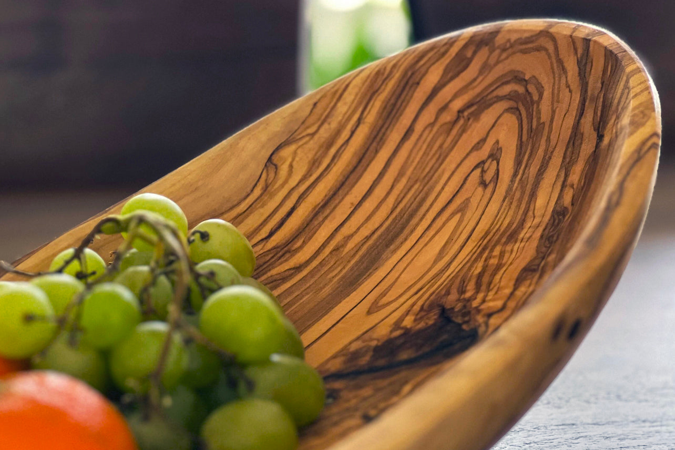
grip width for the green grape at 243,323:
0.017 meters
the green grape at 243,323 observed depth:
0.257 meters
